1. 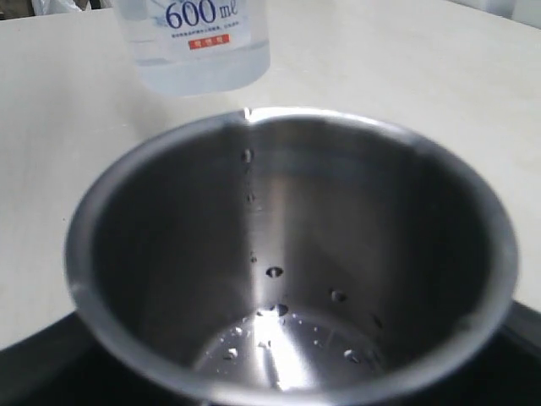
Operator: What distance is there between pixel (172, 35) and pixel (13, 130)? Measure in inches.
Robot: 6.0 inches
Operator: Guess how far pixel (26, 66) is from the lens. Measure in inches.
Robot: 13.7 inches
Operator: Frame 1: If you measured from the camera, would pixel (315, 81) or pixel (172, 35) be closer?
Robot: pixel (172, 35)
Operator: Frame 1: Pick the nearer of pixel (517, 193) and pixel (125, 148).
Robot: pixel (517, 193)
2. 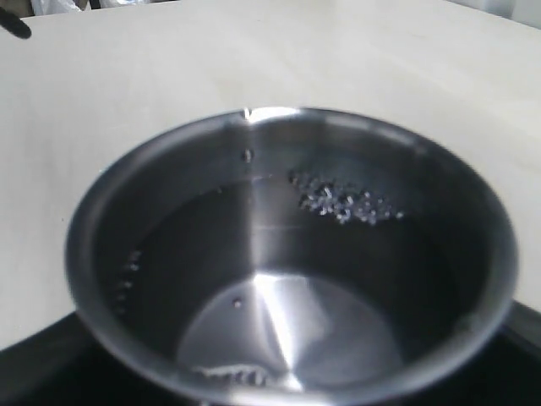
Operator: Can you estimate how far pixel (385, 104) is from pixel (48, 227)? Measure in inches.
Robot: 8.5 inches
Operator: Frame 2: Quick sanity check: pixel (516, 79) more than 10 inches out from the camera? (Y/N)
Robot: Y
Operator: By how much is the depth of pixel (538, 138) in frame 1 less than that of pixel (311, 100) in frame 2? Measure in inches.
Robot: 1.8 inches
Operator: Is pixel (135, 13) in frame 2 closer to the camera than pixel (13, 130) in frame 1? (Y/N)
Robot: N
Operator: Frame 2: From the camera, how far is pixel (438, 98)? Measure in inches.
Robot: 11.5 inches
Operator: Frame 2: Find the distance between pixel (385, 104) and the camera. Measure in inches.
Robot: 11.2 inches
